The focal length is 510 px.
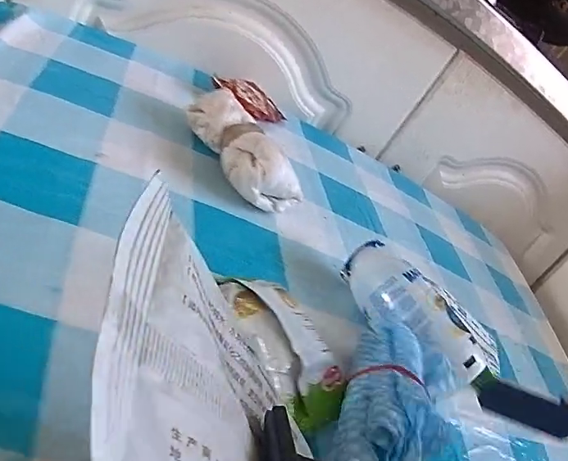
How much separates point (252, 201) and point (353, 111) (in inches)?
10.10

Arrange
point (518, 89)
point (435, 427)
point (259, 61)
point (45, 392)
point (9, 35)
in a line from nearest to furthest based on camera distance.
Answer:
point (45, 392)
point (435, 427)
point (9, 35)
point (259, 61)
point (518, 89)

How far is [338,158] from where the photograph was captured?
469mm

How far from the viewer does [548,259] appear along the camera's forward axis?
737 mm

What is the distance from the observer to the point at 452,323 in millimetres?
258

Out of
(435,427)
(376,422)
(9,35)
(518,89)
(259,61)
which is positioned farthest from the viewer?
(518,89)

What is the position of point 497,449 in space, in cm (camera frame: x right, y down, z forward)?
(13.9, 13.3, 27.6)

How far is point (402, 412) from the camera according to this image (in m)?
0.182

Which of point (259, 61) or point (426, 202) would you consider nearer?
point (259, 61)

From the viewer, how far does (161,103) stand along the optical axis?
35.1 cm

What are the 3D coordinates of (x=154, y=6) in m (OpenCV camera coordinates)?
(-0.107, -0.201, 0.401)

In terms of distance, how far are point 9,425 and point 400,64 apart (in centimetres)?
46.9

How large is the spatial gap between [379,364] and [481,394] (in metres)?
0.067

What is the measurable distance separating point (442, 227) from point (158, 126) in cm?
31.8

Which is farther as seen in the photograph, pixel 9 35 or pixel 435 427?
pixel 9 35

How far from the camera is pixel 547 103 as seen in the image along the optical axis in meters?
0.519

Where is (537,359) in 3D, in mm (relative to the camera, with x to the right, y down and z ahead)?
(243, 113, 422)

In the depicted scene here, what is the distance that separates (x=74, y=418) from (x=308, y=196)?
0.256 meters

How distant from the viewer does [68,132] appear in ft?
0.859

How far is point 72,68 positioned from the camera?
321mm

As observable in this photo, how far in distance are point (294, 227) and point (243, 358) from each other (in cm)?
20.6

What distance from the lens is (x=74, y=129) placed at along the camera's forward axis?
26.6 centimetres
